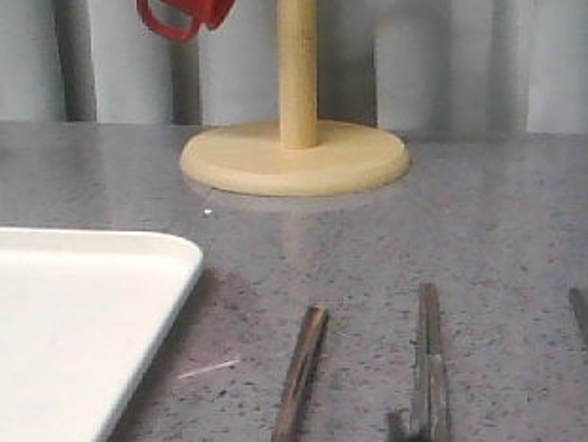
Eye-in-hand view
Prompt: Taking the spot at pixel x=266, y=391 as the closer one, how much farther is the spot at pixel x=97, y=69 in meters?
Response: about 0.387 metres

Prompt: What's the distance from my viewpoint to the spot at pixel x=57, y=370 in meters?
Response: about 0.352 metres

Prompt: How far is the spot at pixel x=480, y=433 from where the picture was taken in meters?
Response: about 0.305 metres

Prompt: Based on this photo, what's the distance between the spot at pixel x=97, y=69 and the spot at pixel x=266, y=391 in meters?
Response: about 0.446 metres

